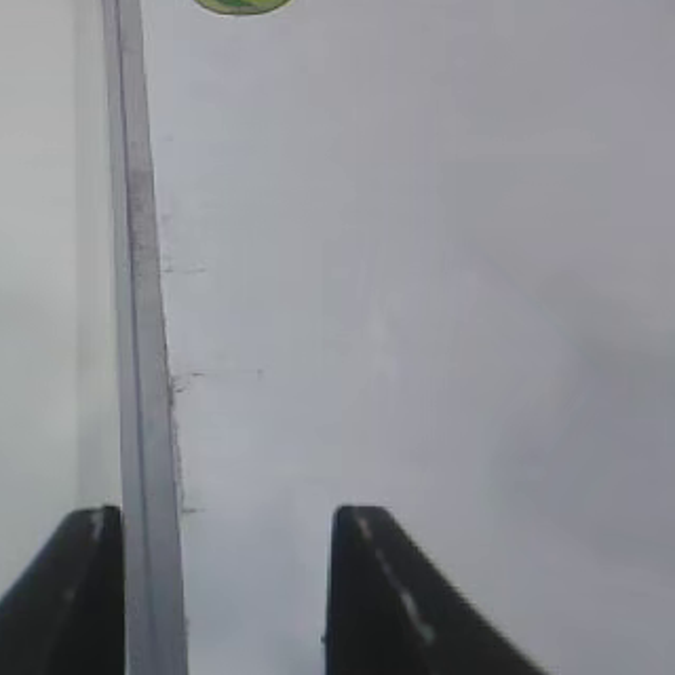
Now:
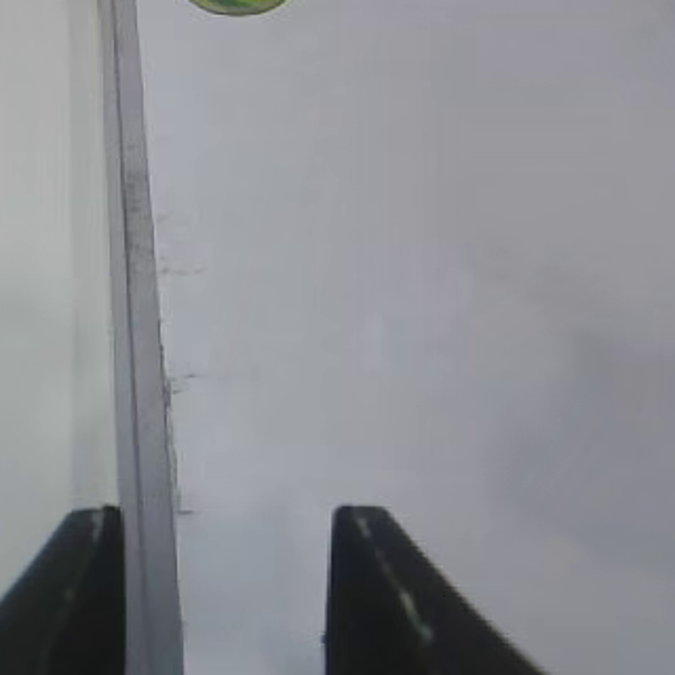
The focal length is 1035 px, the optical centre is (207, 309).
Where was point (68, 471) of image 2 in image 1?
[73, 470]
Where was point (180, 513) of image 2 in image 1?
[184, 512]
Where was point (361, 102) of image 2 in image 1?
[365, 101]
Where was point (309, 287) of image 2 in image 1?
[312, 287]
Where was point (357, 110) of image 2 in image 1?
[361, 110]
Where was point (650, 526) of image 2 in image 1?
[653, 525]
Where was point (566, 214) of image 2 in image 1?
[569, 213]
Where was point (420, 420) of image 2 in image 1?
[424, 420]
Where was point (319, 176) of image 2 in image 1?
[323, 175]
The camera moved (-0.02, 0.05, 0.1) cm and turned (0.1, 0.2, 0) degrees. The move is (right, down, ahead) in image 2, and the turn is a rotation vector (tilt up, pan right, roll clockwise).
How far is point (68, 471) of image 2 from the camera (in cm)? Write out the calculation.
Same point in image 1: (73, 470)
Lens distortion: small
Corrected for the turn = (73, 470) rotated by (-0.1, -0.2, 0) degrees = (69, 472)
Parallax in x = 69 − 68 = 1 px, too small to triangulate
Estimated depth ≈ 35.4 cm
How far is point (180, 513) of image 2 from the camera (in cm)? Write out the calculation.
Same point in image 1: (184, 512)
Lens distortion: small
Corrected for the turn = (184, 512) rotated by (-0.1, -0.2, 0) degrees = (180, 514)
Parallax in y = 514 − 513 = 1 px, too small to triangulate
Estimated depth ≈ 34.1 cm
